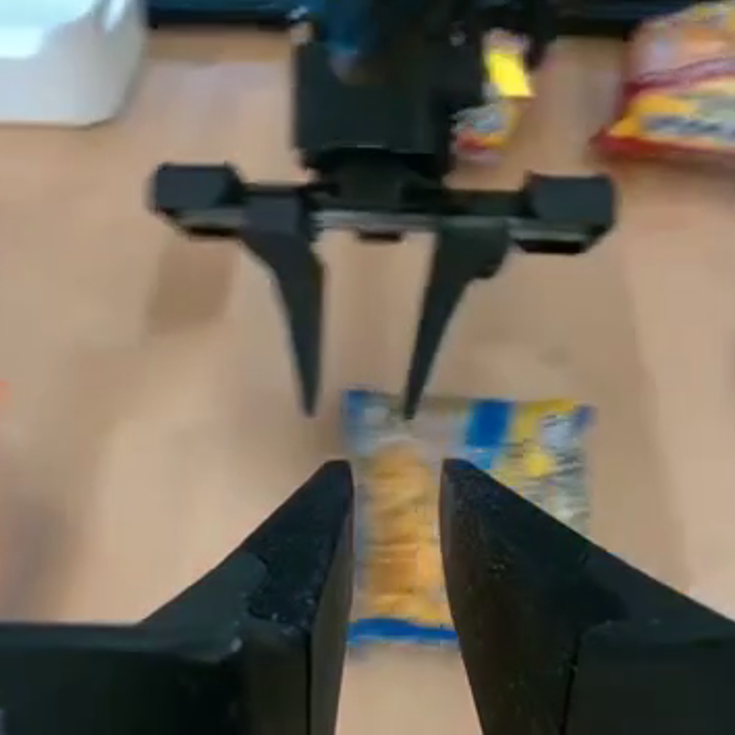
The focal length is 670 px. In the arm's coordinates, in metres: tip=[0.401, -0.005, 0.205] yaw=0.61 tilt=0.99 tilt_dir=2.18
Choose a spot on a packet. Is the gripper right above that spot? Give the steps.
Packet: pixel (403, 515)
Where the gripper would land: (359, 717)
Offset right in the picture ≈ 0.020 m
Offset up in the picture ≈ 0.074 m
Picture right, in the arm's axes = (cos(yaw), sin(yaw)) = (cos(0.61), sin(0.61)) = (0.820, 0.573)
Picture up, in the arm's axes = (-sin(yaw), cos(yaw)) = (-0.573, 0.820)
Move = offset right * picture right + offset up * picture up = 0.020 * (0.820, 0.573) + 0.074 * (-0.573, 0.820) = (-0.026, 0.072) m
Goal = tip + move = (0.401, -0.005) + (-0.026, 0.072) = (0.375, 0.067) m
Length of the move = sqrt((-0.026)^2 + 0.072^2) = 0.077 m
Lined up (within 0.02 m)? 0.077 >= 0.02, so no
